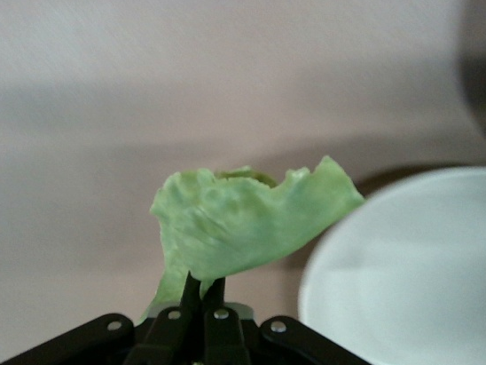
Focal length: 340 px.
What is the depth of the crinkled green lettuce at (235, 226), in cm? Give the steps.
True size ≈ 4.5 cm
Edge pixels: (207, 169), (255, 267)
Size in the image = √((255 - 207)² + (267 - 169)²) = 109 px
Depth = focal length · true size / size in the image = 340 · 4.5 / 109 = 14.0 cm
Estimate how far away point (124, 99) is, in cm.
23.4
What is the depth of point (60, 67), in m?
0.232
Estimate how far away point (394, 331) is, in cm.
25.8
